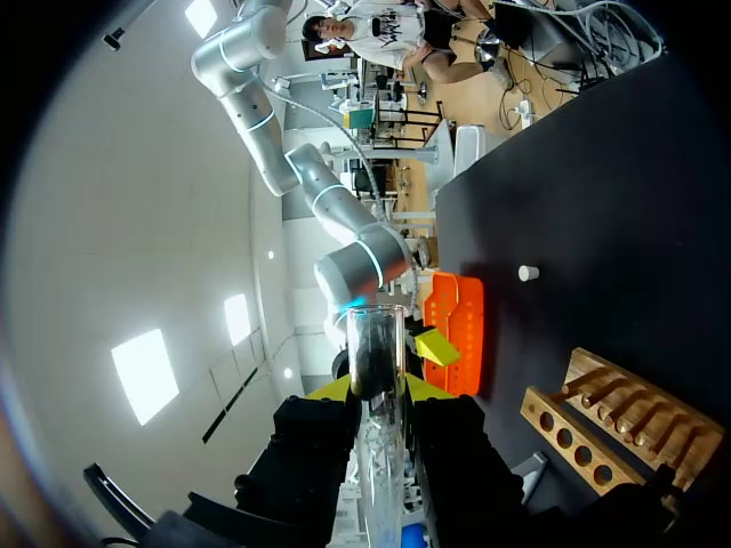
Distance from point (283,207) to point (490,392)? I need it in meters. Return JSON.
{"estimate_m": 5.596}
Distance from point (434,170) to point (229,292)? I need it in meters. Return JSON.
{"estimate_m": 2.879}
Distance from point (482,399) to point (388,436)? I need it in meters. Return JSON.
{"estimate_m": 0.462}
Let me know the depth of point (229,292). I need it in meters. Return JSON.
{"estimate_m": 2.740}
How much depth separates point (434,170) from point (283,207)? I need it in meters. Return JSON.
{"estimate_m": 2.776}
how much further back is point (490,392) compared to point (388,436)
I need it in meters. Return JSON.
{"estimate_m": 0.330}
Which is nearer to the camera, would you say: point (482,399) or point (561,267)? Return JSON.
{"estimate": "point (561,267)"}
